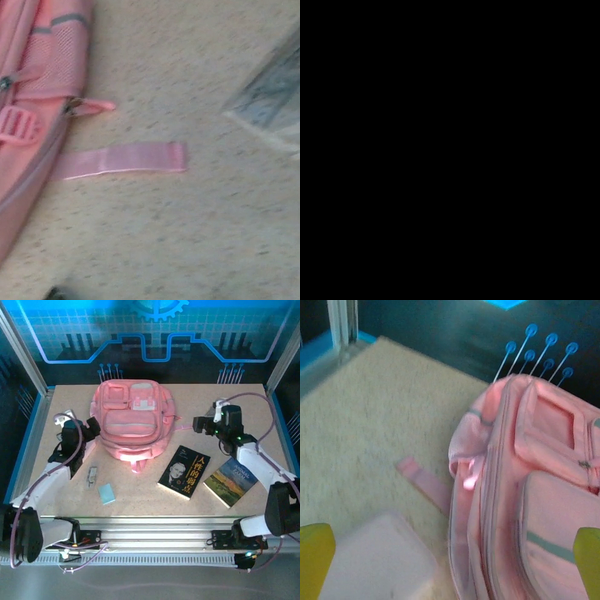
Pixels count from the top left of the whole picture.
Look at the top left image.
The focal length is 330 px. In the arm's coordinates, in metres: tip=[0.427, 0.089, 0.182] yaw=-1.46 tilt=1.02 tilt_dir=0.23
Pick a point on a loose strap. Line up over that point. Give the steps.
Loose strap: pixel (124, 160)
Going straight down, the gripper lands at: (189, 286)
Offset right in the image: about -0.047 m
Offset up in the image: about 0.099 m
Image right, in the arm's axes = (cos(yaw), sin(yaw)) = (cos(-1.46), sin(-1.46)) = (0.111, -0.994)
Image up, in the arm's axes = (-sin(yaw), cos(yaw)) = (0.994, 0.111)
Move = offset right * image right + offset up * image up = -0.047 * (0.111, -0.994) + 0.099 * (0.994, 0.111) = (0.093, 0.058) m
Target = tip + move = (0.427, 0.089) + (0.093, 0.058) = (0.520, 0.147) m
Length of the move = sqrt(0.093^2 + 0.058^2) = 0.110 m
Lined up before moving (within 0.02 m)? 0.110 >= 0.02, so no
